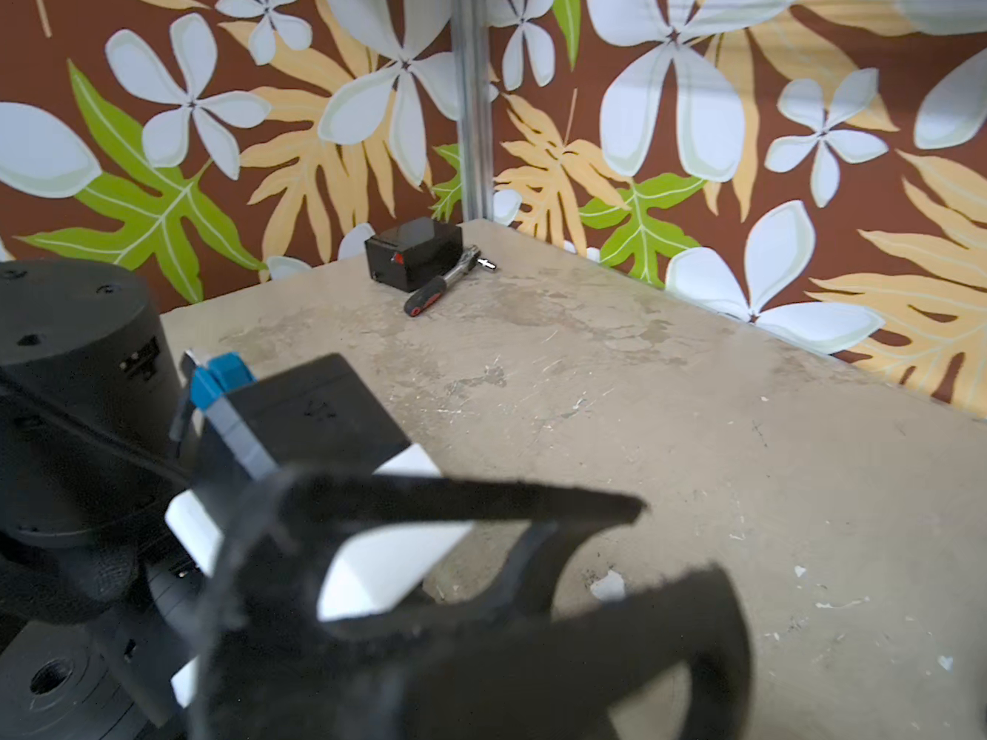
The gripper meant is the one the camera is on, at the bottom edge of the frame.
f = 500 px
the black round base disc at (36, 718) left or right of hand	Left.
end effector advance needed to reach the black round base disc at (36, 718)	8.3 centimetres.
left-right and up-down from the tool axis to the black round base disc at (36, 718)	Left 21.0 centimetres; down 11.9 centimetres.
